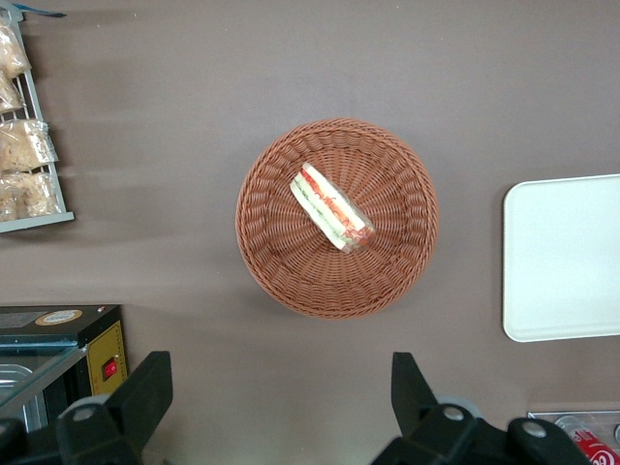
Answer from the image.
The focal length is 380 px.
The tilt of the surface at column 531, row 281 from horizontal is 0 degrees.
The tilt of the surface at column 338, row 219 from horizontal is 39 degrees.
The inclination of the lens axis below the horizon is 81 degrees.
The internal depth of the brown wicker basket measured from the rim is 4.7 cm.
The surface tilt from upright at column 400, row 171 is 33 degrees.
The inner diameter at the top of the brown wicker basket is 27.5 cm.
